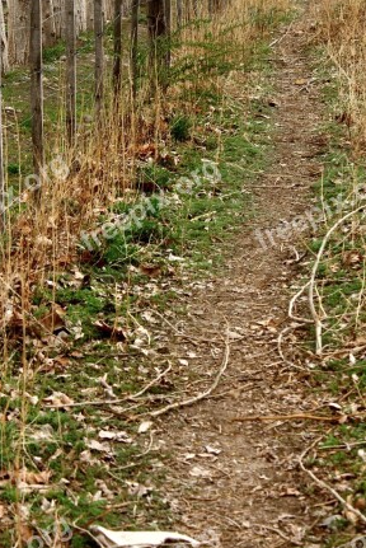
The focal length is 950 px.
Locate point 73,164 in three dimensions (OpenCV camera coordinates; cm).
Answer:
(-81, -80, 694)

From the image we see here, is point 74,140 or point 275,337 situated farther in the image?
point 74,140

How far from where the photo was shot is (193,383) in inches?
201

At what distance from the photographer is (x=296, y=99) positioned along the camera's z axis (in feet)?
37.5

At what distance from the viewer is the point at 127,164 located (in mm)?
7619

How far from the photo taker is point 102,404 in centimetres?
479

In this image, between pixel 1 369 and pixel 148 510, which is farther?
pixel 1 369

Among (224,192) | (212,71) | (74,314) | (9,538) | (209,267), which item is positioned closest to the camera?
(9,538)

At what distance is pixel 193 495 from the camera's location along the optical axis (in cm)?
416

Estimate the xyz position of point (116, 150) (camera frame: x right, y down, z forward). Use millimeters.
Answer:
(-510, -943, 7211)

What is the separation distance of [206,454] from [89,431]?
22.2 inches

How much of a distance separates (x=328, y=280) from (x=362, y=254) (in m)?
0.39

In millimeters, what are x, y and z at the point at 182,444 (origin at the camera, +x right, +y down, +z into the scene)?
(-3, 814, 4546)

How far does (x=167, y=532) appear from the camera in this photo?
12.7 ft

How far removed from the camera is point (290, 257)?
22.1 ft

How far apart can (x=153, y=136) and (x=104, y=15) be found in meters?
8.69

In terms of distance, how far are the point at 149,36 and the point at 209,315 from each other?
4.46 m

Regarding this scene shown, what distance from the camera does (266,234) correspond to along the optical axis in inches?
284

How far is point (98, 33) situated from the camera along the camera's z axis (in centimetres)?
769

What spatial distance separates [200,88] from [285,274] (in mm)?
3882

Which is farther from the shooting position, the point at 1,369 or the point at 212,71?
the point at 212,71

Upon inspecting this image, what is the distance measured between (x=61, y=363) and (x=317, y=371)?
1.38 metres

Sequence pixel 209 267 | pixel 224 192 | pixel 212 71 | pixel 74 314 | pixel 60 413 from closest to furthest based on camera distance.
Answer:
pixel 60 413
pixel 74 314
pixel 209 267
pixel 224 192
pixel 212 71
